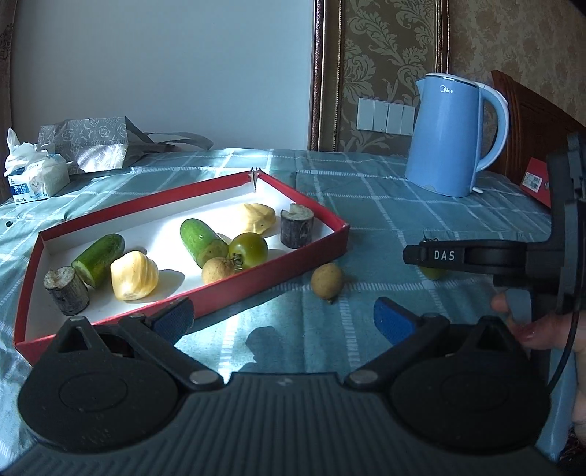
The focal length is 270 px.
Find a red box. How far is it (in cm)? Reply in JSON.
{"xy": [147, 222], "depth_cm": 31.2}
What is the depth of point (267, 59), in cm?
62.8
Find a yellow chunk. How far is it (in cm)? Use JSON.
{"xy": [135, 273], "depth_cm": 19.6}
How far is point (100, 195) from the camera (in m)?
0.395
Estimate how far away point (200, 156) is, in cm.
58.3
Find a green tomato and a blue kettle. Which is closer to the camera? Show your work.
Green tomato: pixel (249, 248), depth ≈ 23.5 cm
Blue kettle: pixel (444, 162), depth ≈ 43.1 cm
Comparison: 23.5 < 43.1
Closer: green tomato
